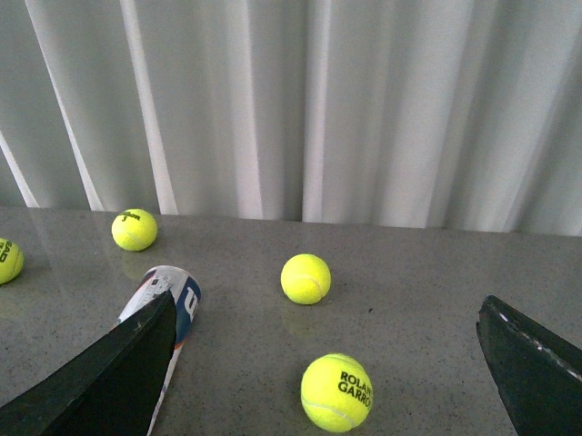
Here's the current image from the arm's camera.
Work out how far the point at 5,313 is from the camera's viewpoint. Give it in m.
0.480
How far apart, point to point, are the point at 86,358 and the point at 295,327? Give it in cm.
40.7
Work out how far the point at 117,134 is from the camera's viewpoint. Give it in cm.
66.8
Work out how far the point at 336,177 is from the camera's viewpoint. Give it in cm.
64.7
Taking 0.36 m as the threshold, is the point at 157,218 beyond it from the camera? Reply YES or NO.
YES
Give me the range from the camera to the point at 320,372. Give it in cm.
32.3
